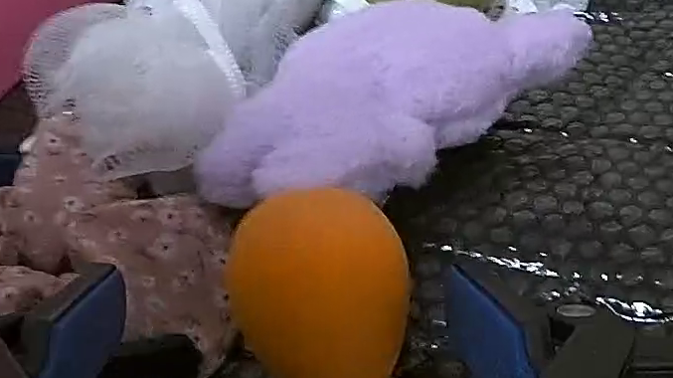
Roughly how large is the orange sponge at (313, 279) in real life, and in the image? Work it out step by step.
Real span ≈ 4.5 cm
Edges: (249, 212), (394, 364)
Span in the image = √((394 - 249)² + (364 - 212)²) = 210 px
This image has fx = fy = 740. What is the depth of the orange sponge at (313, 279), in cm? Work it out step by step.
Depth = focal length × real span / span in the image = 740 × 4.5 / 210 = 15.9 cm
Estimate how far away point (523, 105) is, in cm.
23.4
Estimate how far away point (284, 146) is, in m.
0.189
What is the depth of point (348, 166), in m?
0.181
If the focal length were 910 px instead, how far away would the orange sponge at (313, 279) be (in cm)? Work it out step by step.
Depth = focal length × real span / span in the image = 910 × 4.5 / 210 = 19.5 cm
